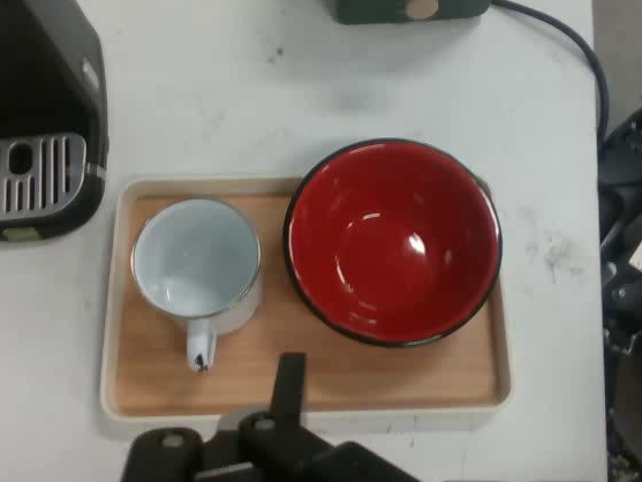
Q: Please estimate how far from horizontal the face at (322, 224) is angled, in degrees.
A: 60
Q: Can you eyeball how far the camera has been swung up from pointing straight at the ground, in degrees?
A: 18
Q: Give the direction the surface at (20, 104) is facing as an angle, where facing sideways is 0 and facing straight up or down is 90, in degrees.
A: 0
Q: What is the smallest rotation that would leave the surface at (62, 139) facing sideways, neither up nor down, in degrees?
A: 84
